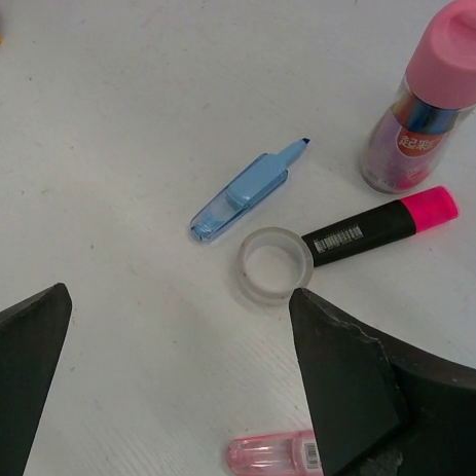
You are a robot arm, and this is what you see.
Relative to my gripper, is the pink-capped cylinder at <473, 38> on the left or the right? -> right
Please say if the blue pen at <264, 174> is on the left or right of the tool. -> right
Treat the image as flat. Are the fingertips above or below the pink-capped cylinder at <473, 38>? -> below
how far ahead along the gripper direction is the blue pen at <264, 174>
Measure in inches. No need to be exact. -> 6in
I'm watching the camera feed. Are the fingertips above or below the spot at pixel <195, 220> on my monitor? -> below
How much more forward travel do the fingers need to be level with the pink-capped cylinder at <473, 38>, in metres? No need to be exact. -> 0.11m
